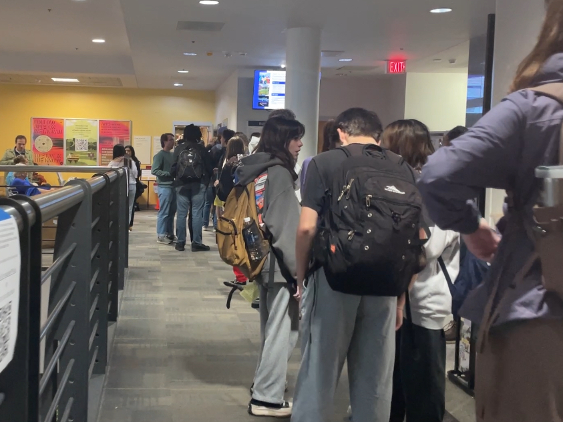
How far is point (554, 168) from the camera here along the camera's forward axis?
1.13m

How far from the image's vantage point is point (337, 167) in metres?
2.27

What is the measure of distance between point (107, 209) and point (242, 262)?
2.73ft

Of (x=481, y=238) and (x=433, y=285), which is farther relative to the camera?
(x=433, y=285)

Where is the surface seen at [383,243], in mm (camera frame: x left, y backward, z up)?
(-339, -2073, -108)

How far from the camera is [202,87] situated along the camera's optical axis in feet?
51.4

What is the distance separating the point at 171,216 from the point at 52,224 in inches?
93.2

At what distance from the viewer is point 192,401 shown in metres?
3.18

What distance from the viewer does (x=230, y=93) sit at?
13.0m

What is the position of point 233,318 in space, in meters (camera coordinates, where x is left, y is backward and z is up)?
(0.38, -4.80, -0.84)

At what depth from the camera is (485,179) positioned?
4.14 ft

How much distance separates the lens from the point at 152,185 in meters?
15.6

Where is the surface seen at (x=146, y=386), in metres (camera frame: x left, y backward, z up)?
(0.73, -3.32, -0.95)

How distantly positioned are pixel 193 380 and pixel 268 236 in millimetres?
1086

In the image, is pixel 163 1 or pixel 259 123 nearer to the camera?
pixel 163 1

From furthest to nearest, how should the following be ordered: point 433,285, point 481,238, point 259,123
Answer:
point 259,123 → point 433,285 → point 481,238

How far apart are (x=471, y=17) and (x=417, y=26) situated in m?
0.71

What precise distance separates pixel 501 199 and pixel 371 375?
2.55 m

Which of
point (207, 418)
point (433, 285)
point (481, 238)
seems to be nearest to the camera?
point (481, 238)

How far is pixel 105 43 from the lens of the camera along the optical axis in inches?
435

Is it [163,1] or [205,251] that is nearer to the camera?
[163,1]

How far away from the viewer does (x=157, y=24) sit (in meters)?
7.77

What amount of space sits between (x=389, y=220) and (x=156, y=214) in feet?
40.1
